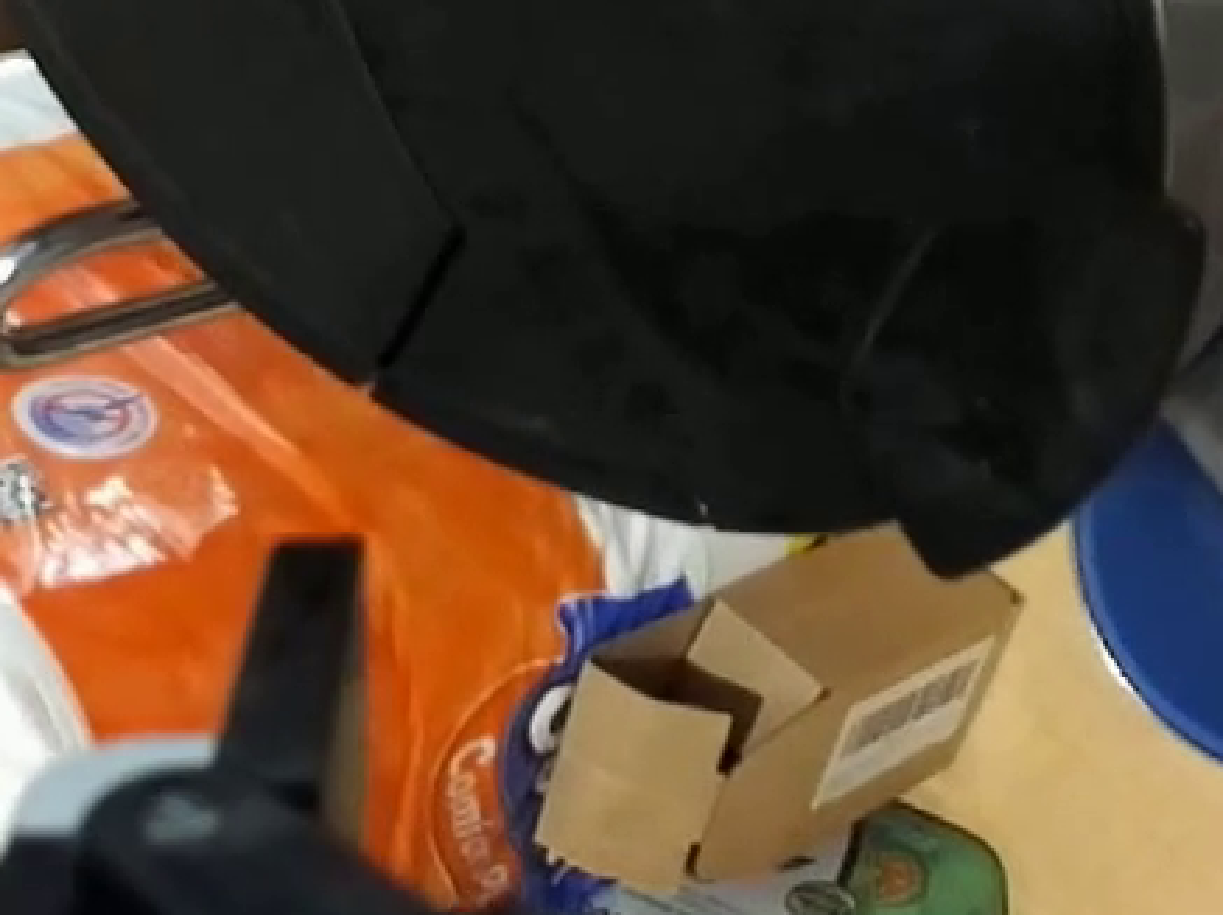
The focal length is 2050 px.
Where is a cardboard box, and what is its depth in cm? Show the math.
Location: (771, 714)
Endpoints: (538, 829), (1016, 603)
Size in pixels = √((1016 − 538)² + (829 − 603)²) = 529 px
Physical size ≈ 15.1 cm
Distance = focal length × physical size ÷ size in pixels = 2050 × 15.1 ÷ 529 = 58.5 cm
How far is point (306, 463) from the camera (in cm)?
51.4
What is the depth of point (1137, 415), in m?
0.19
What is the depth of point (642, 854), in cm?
55.6
